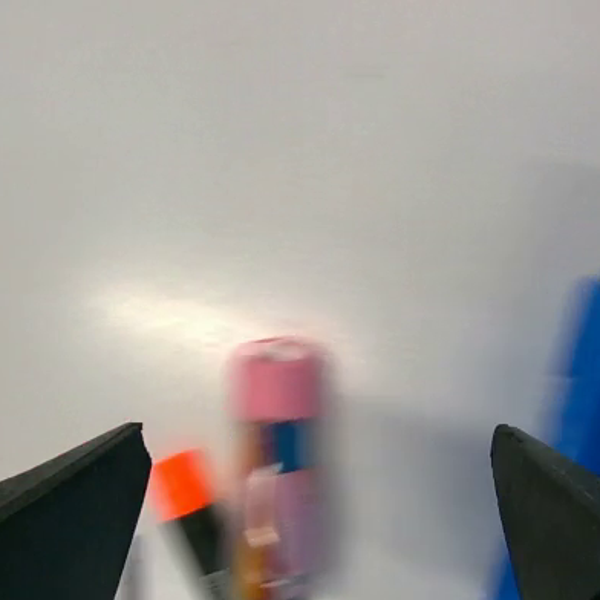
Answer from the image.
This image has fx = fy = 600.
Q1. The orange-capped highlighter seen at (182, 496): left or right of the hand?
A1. Left

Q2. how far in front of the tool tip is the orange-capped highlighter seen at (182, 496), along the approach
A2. About 2.8 inches

